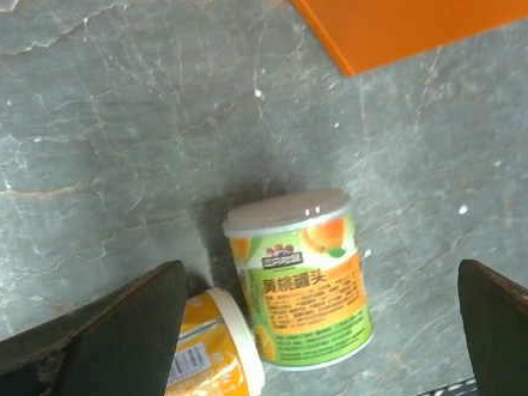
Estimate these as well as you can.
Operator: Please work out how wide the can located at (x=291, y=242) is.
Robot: 0.067 meters
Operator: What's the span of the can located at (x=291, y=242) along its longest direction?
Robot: 0.098 meters
